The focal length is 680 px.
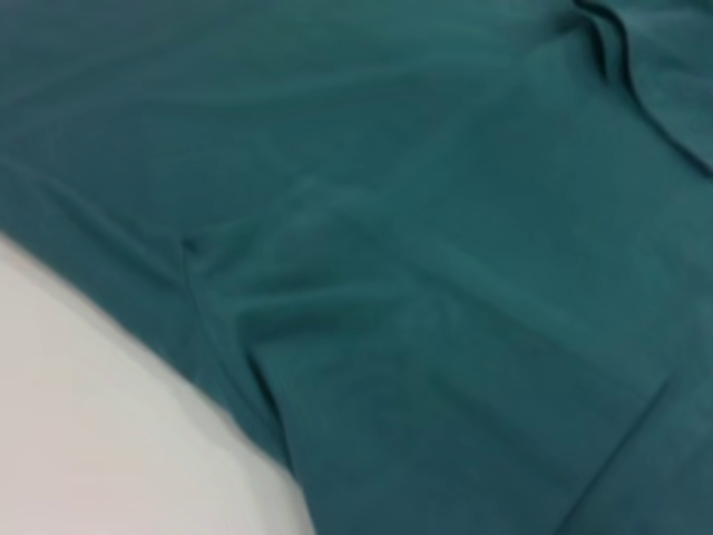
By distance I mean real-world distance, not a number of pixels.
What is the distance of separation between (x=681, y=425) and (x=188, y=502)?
0.179 metres

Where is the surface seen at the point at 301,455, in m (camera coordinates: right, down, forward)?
(-0.017, 0.066, 0.243)

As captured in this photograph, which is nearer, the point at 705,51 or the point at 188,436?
the point at 188,436

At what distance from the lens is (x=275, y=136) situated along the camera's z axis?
0.371 metres

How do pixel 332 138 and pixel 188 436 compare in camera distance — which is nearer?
pixel 188 436

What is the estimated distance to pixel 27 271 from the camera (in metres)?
0.304

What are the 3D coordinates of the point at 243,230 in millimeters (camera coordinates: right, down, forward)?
(-50, -19, 319)

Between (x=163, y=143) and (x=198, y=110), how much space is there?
3.3 cm

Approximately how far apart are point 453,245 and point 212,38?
0.230 metres

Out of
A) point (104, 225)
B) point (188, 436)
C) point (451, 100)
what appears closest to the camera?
point (188, 436)

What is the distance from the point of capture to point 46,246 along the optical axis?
314mm

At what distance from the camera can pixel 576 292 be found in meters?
0.295

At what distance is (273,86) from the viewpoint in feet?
1.319

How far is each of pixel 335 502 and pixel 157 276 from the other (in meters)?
0.131

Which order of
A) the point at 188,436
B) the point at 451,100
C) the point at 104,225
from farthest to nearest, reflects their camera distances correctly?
the point at 451,100
the point at 104,225
the point at 188,436

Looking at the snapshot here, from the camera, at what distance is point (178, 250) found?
0.313m

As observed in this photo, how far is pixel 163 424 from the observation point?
253 millimetres

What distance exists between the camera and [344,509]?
0.231 meters

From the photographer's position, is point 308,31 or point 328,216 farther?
point 308,31

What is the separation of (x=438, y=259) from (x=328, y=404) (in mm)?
89

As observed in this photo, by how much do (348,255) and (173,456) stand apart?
0.116 meters

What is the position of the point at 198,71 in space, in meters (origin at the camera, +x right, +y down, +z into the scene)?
(-0.091, -0.120, 0.412)

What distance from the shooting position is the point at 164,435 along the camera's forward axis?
0.250 m
